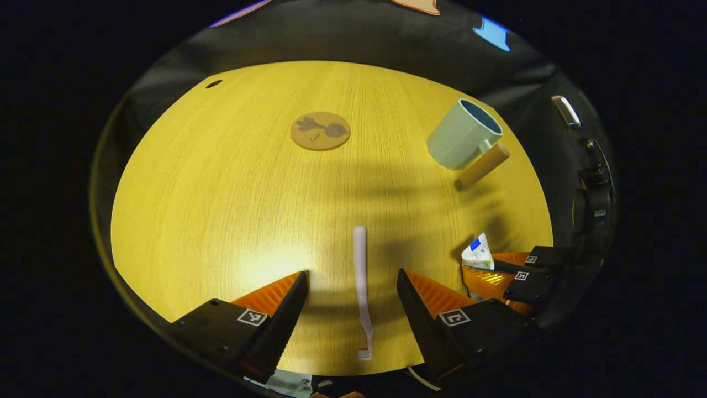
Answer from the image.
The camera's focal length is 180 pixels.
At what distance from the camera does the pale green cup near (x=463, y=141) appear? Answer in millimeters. Approximately 185 mm
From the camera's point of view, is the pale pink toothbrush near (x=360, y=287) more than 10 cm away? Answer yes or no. Yes
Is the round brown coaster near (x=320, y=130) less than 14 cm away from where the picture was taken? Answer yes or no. No
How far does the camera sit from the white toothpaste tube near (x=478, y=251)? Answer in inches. Approximately 6.1 in
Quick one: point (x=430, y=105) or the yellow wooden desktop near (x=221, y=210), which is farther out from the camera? Point (x=430, y=105)
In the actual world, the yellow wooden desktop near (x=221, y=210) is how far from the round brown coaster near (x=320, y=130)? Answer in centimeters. Approximately 17.5 cm
